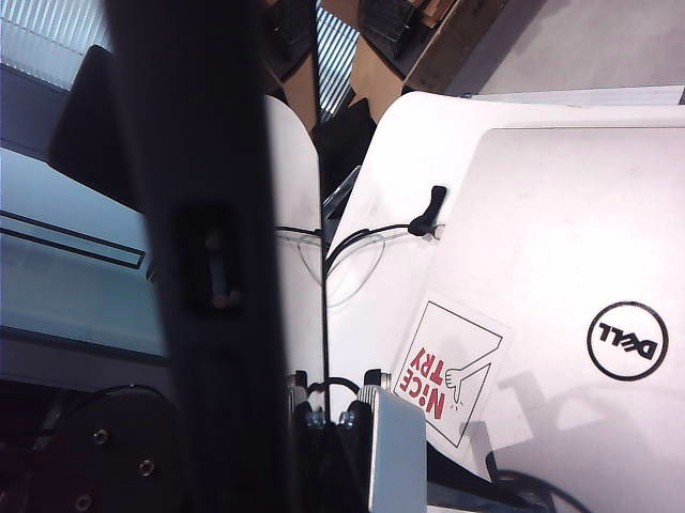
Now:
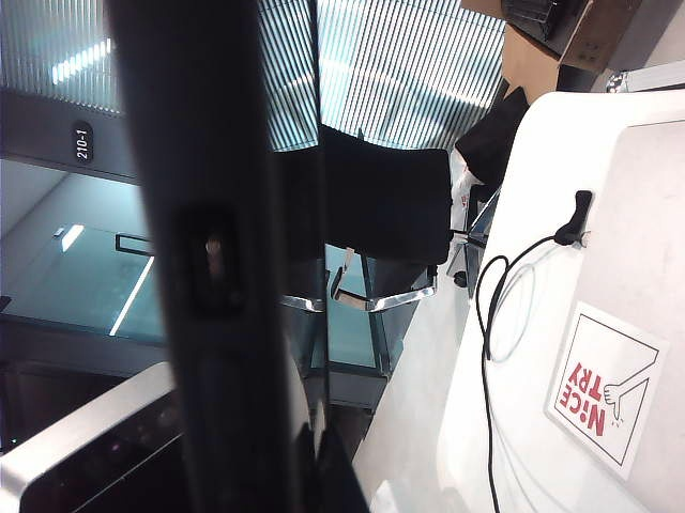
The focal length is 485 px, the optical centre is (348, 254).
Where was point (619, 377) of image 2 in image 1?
[462, 362]
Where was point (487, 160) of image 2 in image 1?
[327, 162]
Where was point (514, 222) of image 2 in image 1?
[367, 212]
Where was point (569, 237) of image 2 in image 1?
[423, 229]
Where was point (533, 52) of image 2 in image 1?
[381, 68]
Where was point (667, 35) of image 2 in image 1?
[493, 79]
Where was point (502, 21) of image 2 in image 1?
[356, 32]
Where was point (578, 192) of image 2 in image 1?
[434, 187]
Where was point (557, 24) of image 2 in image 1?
[404, 47]
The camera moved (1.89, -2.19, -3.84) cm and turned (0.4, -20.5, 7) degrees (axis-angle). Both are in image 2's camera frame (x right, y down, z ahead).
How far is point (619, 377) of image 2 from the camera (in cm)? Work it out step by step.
Same point in image 1: (462, 362)
Lens distortion: small
With the camera's turn undone = (462, 362) rotated by (-0.4, 20.5, -7) degrees = (688, 356)
Disparity in x = 688 − 619 = 69 px
Pixels from centre = 688 − 348 = 340 px
Depth = (focal length × move right − pixels from centre × move ahead) / disparity = (485 × 1.89 − 340 × (-3.84)) / 69 = (916.65 − (-1305.6)) / 69 = 2222.25 / 69 = 32.2 cm
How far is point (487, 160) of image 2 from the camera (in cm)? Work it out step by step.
Same point in image 1: (327, 162)
Lens distortion: small
With the camera's turn undone = (327, 162) rotated by (-0.4, 20.5, -7) degrees = (493, 154)
Disparity in x = 493 − 487 = 6 px, too small to triangulate
Depth ≈ 194.7 cm
